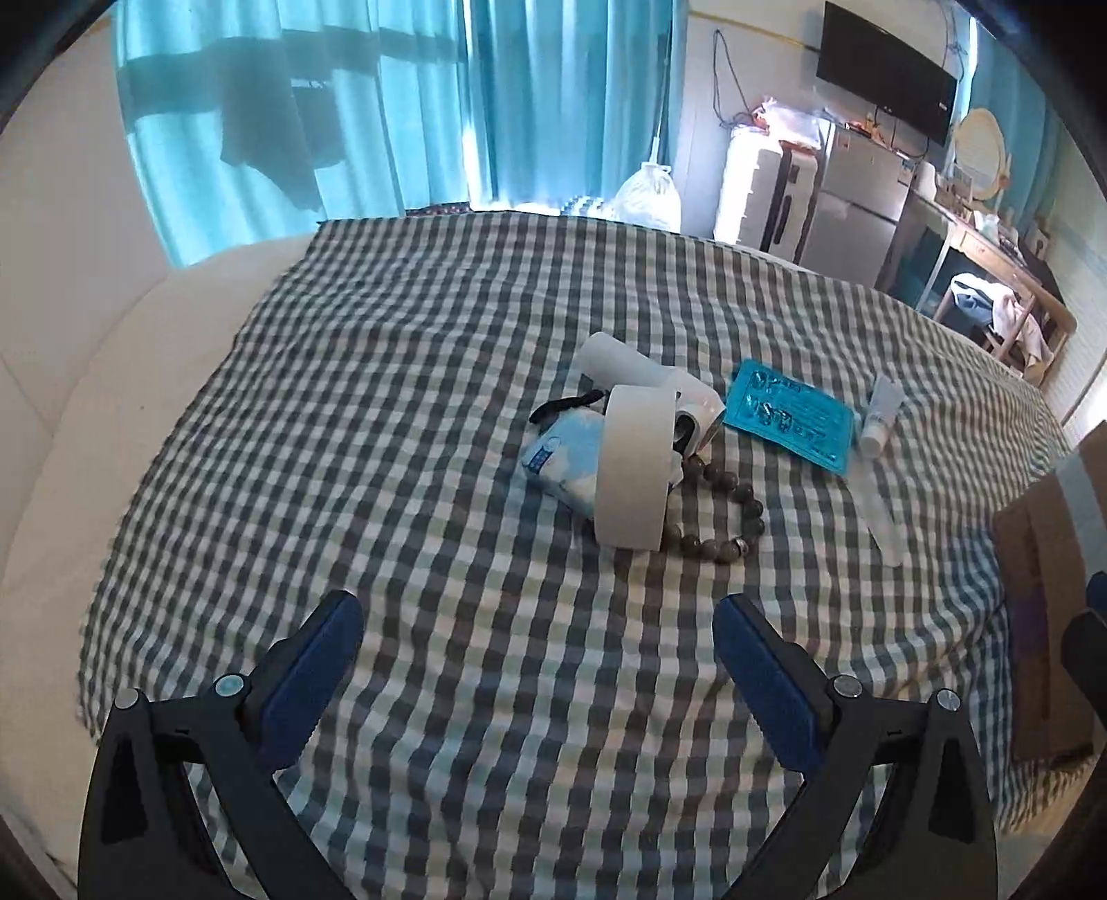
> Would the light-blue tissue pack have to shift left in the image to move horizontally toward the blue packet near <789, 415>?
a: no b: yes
a: no
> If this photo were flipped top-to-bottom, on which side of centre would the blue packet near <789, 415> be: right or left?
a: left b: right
b: right
